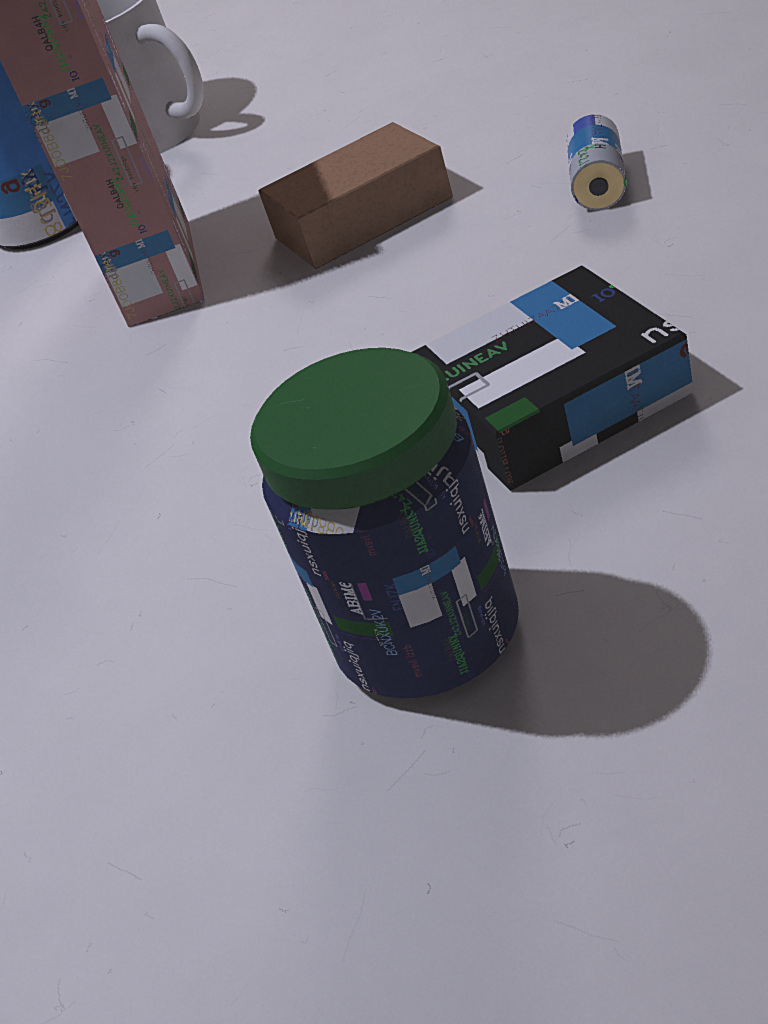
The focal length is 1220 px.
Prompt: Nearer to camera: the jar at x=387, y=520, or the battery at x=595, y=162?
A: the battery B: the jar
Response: B

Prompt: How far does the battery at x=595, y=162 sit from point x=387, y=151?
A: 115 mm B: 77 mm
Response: A

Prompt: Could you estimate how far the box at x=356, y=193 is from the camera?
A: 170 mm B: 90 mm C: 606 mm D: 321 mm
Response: C

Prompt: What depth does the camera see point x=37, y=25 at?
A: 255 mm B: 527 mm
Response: B

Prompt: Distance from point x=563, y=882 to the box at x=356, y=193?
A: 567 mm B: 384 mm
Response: B

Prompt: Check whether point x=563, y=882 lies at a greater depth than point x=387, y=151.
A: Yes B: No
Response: B

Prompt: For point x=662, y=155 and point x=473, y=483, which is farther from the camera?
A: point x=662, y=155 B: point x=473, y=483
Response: A

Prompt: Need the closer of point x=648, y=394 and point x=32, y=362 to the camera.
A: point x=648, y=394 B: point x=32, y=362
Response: A

